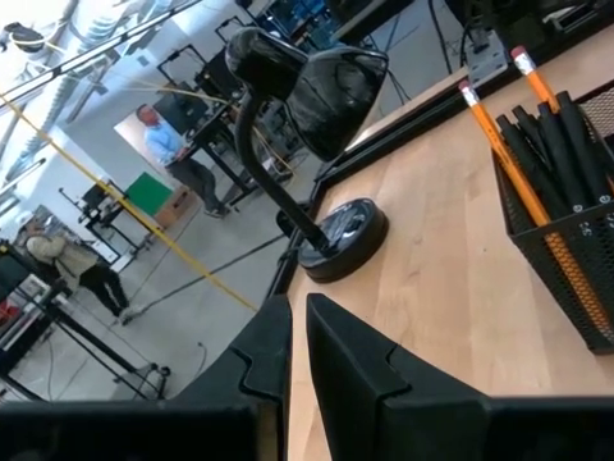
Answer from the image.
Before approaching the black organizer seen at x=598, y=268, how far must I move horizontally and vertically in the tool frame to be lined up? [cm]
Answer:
right by 16.0 centimetres, down by 3.0 centimetres
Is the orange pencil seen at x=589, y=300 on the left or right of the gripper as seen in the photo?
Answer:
right
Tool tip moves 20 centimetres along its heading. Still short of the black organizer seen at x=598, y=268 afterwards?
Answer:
no
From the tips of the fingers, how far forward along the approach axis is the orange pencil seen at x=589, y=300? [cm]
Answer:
9.3 centimetres
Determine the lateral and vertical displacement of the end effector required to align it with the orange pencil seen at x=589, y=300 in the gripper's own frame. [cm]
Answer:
right by 16.3 centimetres, down by 5.0 centimetres
